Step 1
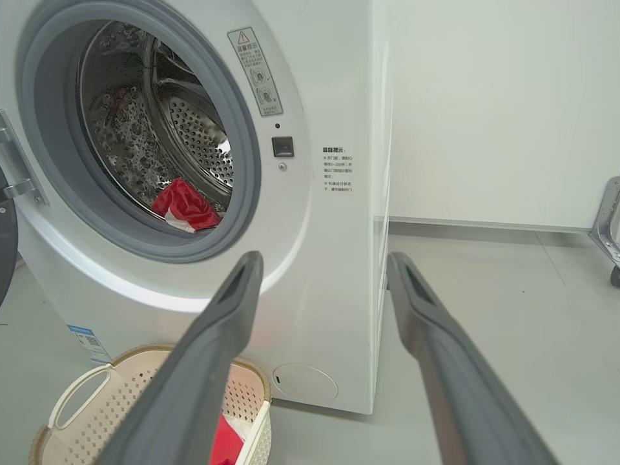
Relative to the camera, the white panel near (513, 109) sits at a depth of 73.1 cm.
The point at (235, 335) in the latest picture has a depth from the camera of 7.9 cm.
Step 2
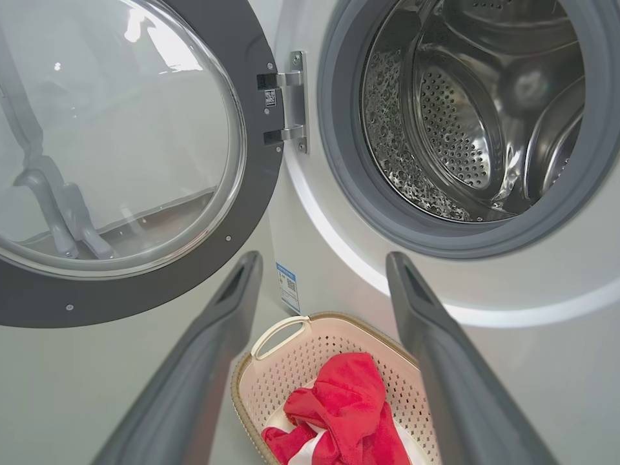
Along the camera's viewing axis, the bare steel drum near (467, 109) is 62.0 cm out.
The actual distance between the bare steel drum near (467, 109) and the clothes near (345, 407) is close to 57.7 cm.
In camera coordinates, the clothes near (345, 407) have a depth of 40.0 cm.
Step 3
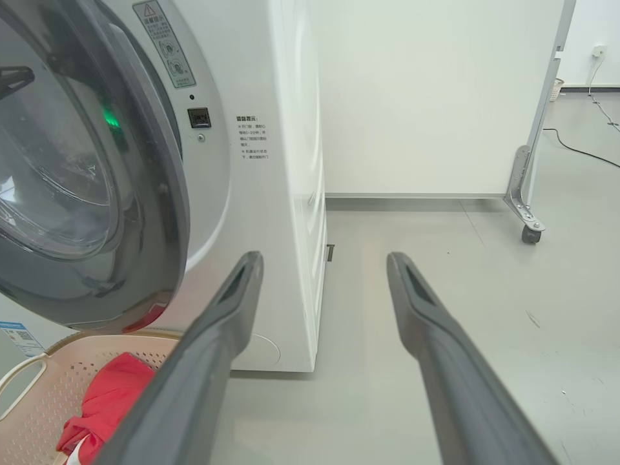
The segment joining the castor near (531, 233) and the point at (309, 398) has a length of 72.2 cm.
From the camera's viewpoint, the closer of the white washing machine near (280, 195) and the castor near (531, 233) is the white washing machine.
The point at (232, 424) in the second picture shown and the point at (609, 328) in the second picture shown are 50.0 cm apart.
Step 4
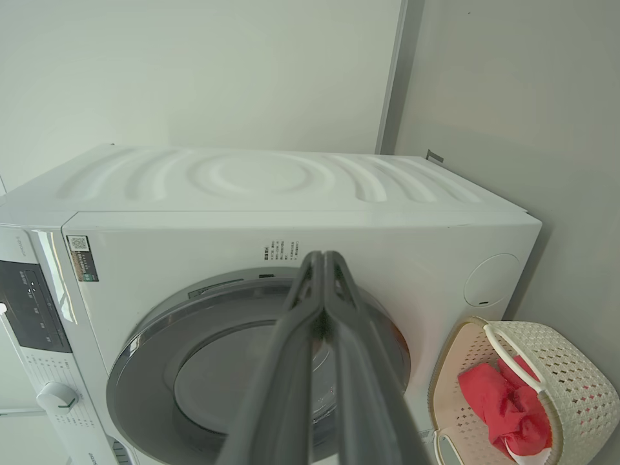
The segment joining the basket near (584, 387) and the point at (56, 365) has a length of 64.4 cm.
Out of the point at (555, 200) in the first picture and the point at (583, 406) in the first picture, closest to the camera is the point at (583, 406) in the first picture.
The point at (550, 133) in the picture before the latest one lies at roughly 158.7 cm from the camera.
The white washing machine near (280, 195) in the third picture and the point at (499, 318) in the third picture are 57.0 cm apart.
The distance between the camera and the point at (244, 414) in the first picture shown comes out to 48.9 cm.
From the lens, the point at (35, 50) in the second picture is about 25.9 cm away.
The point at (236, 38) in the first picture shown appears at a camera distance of 27.6 cm.
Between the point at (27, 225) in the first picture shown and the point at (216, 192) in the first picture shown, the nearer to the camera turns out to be the point at (27, 225) in the first picture shown.
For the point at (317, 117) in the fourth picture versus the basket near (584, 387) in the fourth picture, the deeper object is the point at (317, 117) in the fourth picture.
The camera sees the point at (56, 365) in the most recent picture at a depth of 40.4 cm.
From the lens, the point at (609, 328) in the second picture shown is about 25.5 cm away.
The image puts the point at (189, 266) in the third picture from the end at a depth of 42.9 cm.
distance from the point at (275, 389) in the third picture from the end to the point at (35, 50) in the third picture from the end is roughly 49.2 cm
